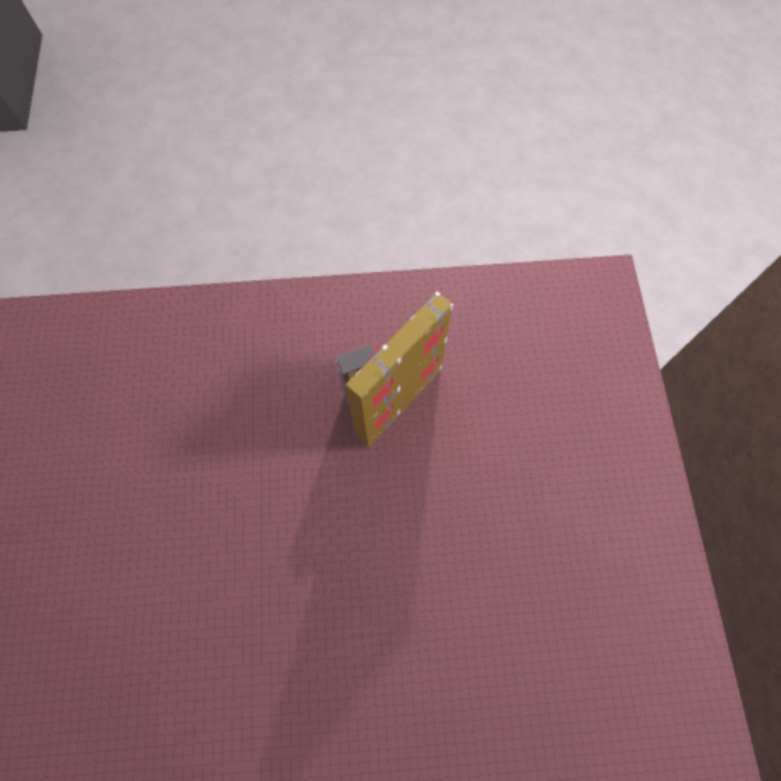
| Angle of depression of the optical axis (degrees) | 70 |
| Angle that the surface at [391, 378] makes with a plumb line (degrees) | 1 |
